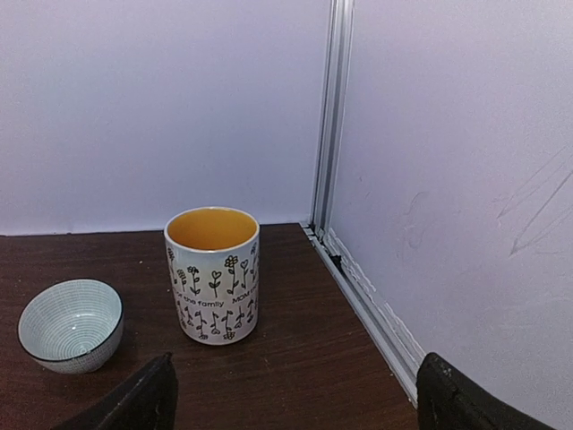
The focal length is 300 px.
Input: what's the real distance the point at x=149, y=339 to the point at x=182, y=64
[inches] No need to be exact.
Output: 16
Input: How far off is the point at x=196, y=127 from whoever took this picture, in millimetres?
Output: 475
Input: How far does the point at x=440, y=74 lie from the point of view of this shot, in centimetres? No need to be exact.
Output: 27
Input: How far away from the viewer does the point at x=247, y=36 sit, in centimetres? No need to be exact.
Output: 43
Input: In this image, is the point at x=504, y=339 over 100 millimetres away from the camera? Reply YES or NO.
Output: YES
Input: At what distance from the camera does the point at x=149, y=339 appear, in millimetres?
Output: 279
